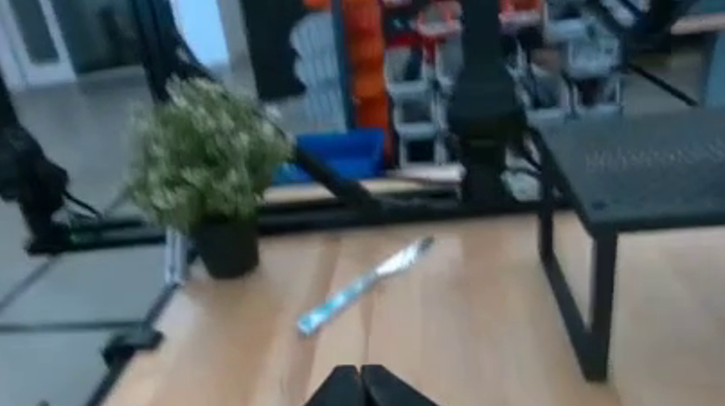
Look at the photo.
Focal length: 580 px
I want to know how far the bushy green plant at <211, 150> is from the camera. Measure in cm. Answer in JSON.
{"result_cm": 56.9}
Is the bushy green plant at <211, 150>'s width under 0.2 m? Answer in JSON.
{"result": true}
